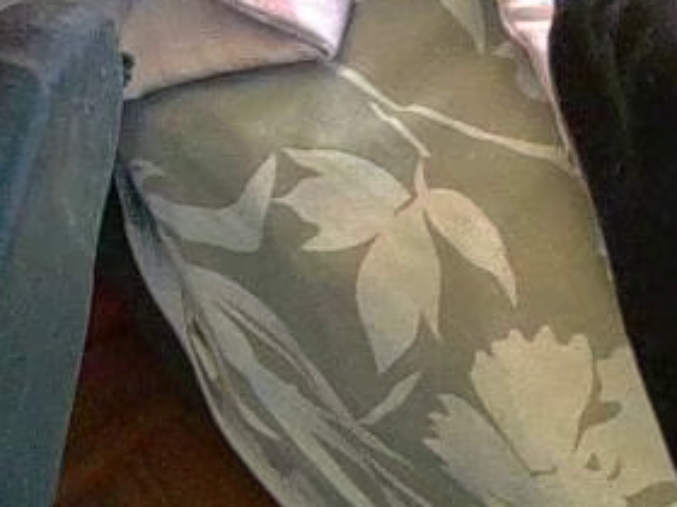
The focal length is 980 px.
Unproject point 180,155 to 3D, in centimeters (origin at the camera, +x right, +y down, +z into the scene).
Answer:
(-4.2, -2.7, 25.9)

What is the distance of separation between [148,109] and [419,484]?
0.391 feet

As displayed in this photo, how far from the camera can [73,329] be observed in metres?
0.077

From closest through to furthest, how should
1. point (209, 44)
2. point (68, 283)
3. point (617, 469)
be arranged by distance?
point (68, 283) < point (617, 469) < point (209, 44)

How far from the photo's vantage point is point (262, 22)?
0.230 meters

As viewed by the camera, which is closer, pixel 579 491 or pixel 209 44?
pixel 579 491

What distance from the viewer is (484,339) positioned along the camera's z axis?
0.205 meters

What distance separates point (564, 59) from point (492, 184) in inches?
4.21

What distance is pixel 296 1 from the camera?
22.5cm

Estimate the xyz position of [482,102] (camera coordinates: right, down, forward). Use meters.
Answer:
(0.032, -0.034, 0.211)

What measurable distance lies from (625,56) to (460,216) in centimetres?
12.5

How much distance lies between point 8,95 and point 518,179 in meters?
0.149

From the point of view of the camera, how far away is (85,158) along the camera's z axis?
0.081m

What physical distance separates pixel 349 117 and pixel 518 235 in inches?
2.00

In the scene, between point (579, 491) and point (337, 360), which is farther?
point (337, 360)

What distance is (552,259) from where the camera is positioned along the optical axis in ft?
0.650

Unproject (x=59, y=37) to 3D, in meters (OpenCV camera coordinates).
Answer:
(-0.023, -0.018, 0.079)

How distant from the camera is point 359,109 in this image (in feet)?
0.737

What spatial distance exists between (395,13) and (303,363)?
9.2 centimetres

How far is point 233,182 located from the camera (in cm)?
24.6

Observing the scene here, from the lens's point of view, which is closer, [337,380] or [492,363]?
[492,363]

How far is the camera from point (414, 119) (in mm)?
218

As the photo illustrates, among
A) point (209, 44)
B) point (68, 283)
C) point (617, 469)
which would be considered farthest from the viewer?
point (209, 44)
